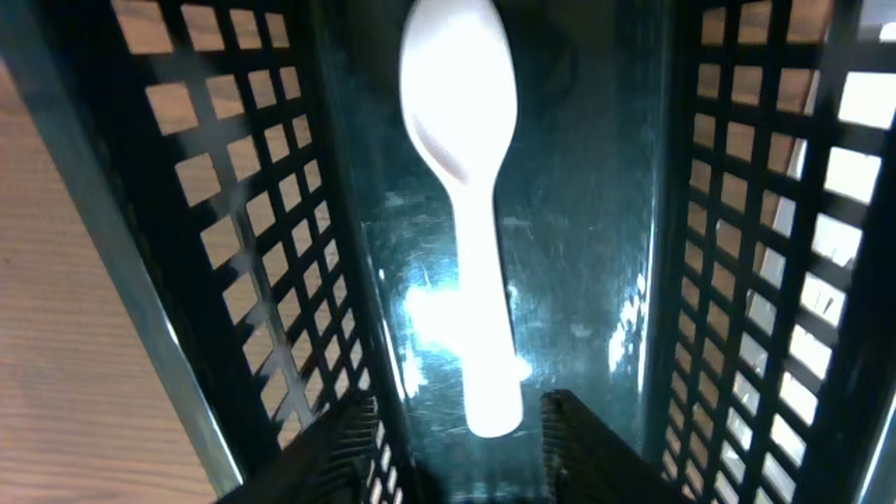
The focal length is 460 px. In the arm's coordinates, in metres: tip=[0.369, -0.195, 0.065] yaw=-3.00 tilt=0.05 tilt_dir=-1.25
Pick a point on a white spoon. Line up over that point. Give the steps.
White spoon: pixel (455, 67)
Going straight down, the gripper lands at: (450, 270)
Error right in the picture: about 0.001 m
Error up in the picture: about 0.065 m
Picture right, in the arm's axes = (cos(yaw), sin(yaw)) = (cos(-3.00), sin(-3.00)) = (-0.990, -0.141)
Picture up, in the arm's axes = (-sin(yaw), cos(yaw)) = (0.141, -0.990)
Move = error right * picture right + error up * picture up = 0.001 * (-0.990, -0.141) + 0.065 * (0.141, -0.990) = (0.008, -0.064) m
New position = tip + move = (0.369, -0.195) + (0.008, -0.064) = (0.377, -0.259) m
Length of the move = sqrt(0.008^2 + (-0.064)^2) = 0.064 m
Lined up already (within 0.02 m)? 0.064 >= 0.02, so no
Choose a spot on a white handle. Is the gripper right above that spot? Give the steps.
White handle: pixel (493, 398)
Going straight down, the gripper lands at: (450, 270)
Error right in the picture: about 0.018 m
Error up in the picture: about -0.058 m
Picture right, in the arm's axes = (cos(yaw), sin(yaw)) = (cos(-3.00), sin(-3.00)) = (-0.990, -0.141)
Picture up, in the arm's axes = (-sin(yaw), cos(yaw)) = (0.141, -0.990)
Move = error right * picture right + error up * picture up = 0.018 * (-0.990, -0.141) + (-0.058) * (0.141, -0.990) = (-0.026, 0.055) m
New position = tip + move = (0.369, -0.195) + (-0.026, 0.055) = (0.343, -0.140) m
Length of the move = sqrt((-0.026)^2 + 0.055^2) = 0.061 m
Lined up (within 0.02 m)? 0.061 >= 0.02, so no
